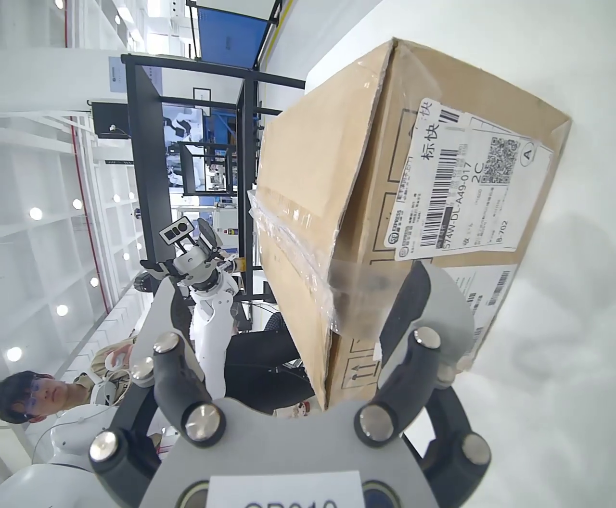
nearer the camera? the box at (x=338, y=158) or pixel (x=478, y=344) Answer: box at (x=338, y=158)
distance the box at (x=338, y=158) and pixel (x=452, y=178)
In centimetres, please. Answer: 6.7
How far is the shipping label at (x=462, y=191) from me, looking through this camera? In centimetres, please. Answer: 13.7
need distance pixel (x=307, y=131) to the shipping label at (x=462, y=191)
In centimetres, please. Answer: 11.7
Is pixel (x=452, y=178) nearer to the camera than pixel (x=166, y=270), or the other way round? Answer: pixel (x=452, y=178)
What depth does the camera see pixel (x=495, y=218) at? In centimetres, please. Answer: 15.5
